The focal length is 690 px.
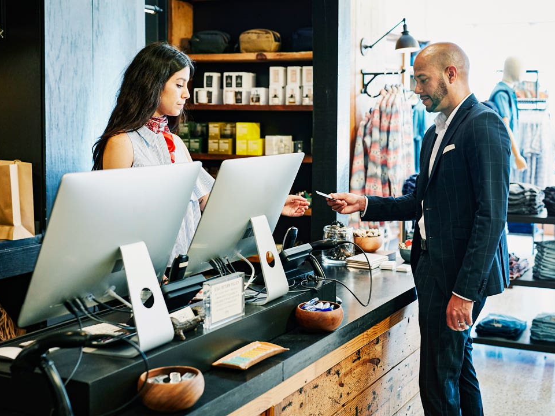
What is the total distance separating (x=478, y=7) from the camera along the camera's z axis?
1005 cm

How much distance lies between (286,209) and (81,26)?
150 cm

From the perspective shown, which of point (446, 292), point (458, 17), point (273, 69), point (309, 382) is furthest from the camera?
point (458, 17)

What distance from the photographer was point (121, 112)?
8.00 ft

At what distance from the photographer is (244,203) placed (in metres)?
1.89

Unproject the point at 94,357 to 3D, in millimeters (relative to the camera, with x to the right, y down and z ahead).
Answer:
(-391, 319, 1472)

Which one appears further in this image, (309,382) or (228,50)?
(228,50)

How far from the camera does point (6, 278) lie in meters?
2.97

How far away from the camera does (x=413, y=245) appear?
2.53 m

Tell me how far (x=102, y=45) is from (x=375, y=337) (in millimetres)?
2082

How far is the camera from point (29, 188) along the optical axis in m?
2.80

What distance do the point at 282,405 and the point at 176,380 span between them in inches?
16.6

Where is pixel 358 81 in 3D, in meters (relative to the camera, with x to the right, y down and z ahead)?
(0.66, -1.03, 5.60)

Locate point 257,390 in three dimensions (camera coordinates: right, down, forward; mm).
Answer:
(-47, 428, 1613)

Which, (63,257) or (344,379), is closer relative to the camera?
(63,257)

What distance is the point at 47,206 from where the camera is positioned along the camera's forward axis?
10.5ft

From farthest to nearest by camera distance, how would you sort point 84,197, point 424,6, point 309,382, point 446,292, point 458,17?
point 458,17 → point 424,6 → point 446,292 → point 309,382 → point 84,197

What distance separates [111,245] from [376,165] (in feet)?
13.6

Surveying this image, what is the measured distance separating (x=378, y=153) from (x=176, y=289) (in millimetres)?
3909

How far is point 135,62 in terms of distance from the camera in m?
2.42

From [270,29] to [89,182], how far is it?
14.3 feet

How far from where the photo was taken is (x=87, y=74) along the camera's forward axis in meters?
3.35

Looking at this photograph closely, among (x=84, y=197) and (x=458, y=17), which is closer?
(x=84, y=197)
